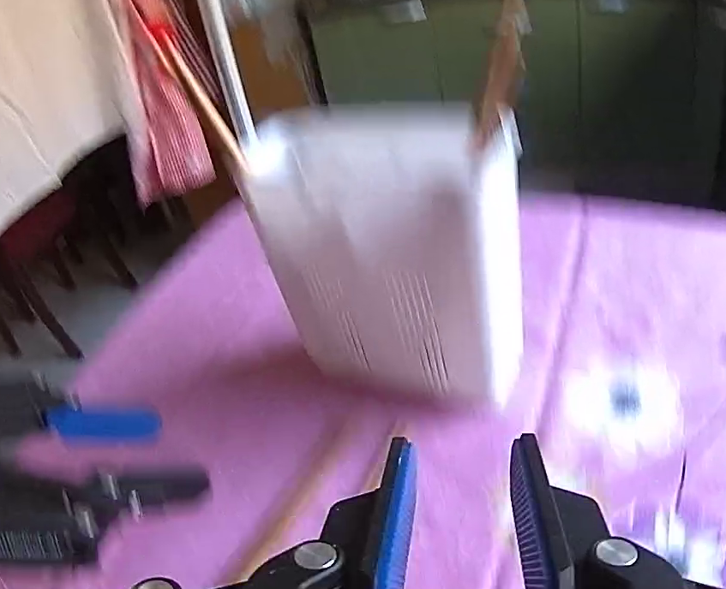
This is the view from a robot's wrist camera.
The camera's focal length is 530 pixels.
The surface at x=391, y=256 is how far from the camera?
25.5 centimeters.
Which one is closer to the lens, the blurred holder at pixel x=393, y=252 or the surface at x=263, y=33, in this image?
Going with the blurred holder at pixel x=393, y=252.
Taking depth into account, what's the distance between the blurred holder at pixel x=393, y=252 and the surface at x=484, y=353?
Straight line: 7.5 centimeters.
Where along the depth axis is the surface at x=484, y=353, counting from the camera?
Its depth is about 27.4 centimeters.
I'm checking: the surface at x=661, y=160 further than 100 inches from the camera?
No
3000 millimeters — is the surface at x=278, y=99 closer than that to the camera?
Yes
